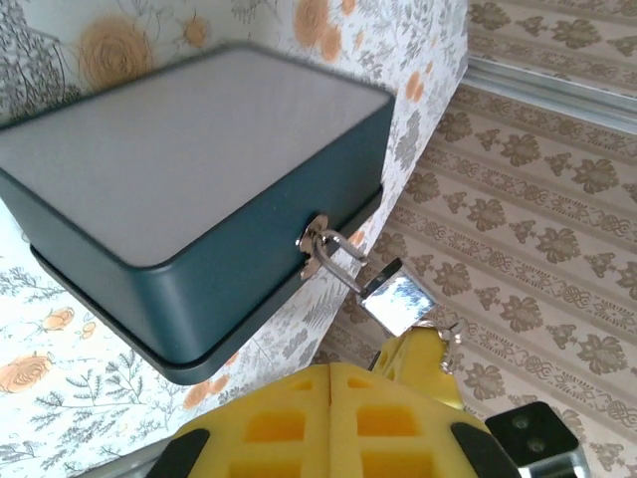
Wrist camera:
<question>Is point column 232, row 310 or is point column 566, row 262 the farther one from the camera?</question>
<answer>Between point column 566, row 262 and point column 232, row 310, the one that lies farther from the camera is point column 566, row 262.</answer>
<question>Is point column 272, row 264 or is point column 438, row 414 the farther one from the camera?</question>
<answer>Between point column 438, row 414 and point column 272, row 264, the one that lies farther from the camera is point column 272, row 264.</answer>
<question>how far is point column 232, row 310 from point column 47, row 90 in real life
[metres] A rough figure will do.</question>
<answer>A straight line from point column 47, row 90 to point column 232, row 310 would be 0.14 meters long.</answer>
<question>I'm wondering how far point column 409, row 352 is from point column 272, row 264. [metres] A rough figure will do.</question>
<answer>Between point column 272, row 264 and point column 409, row 352, the distance is 0.08 meters.</answer>
